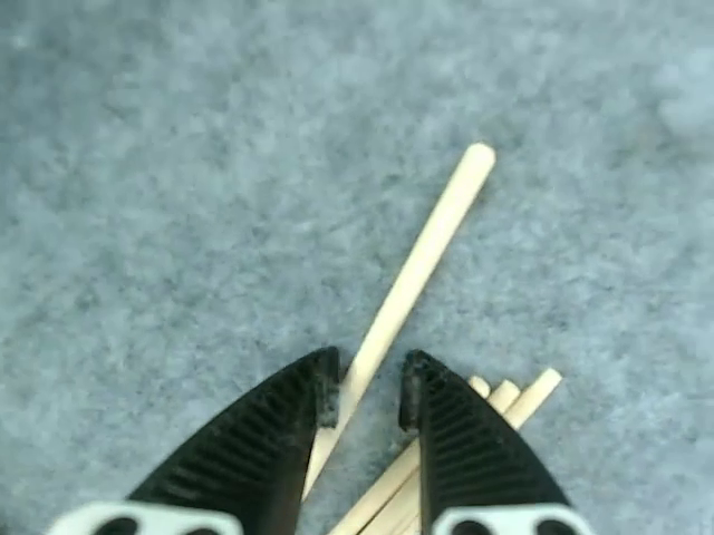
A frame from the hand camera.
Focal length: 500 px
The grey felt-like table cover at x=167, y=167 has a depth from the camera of 9.8cm.
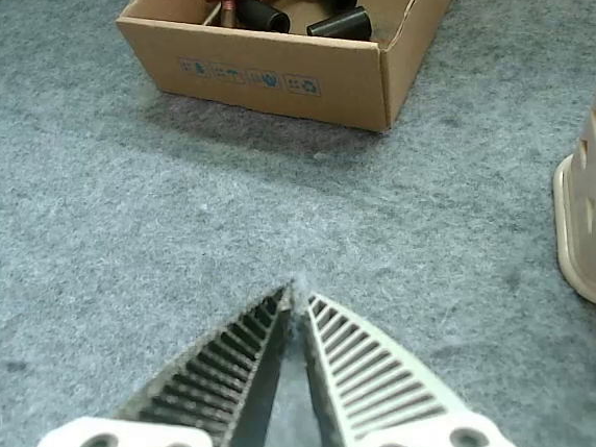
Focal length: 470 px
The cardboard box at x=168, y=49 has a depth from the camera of 25.3cm.
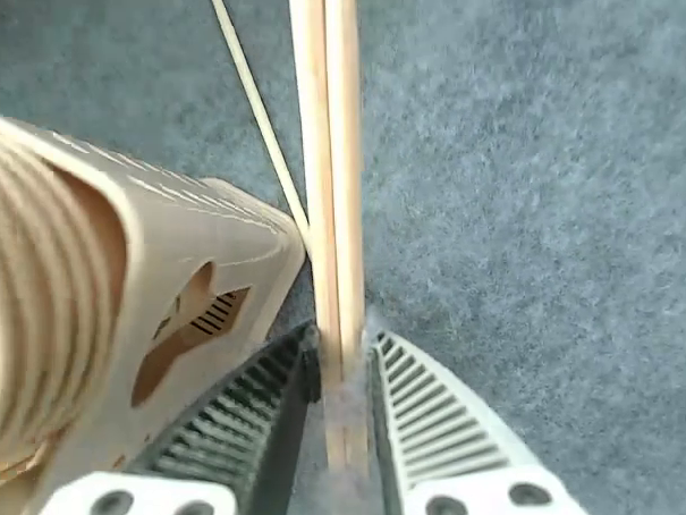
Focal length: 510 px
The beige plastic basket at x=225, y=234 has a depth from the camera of 16.2cm.
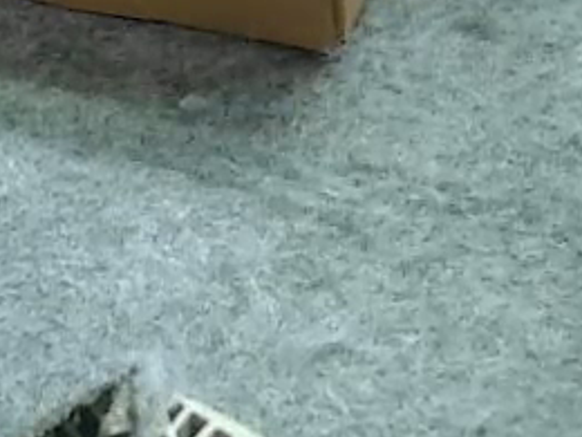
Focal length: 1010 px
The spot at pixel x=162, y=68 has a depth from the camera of 24.5cm.
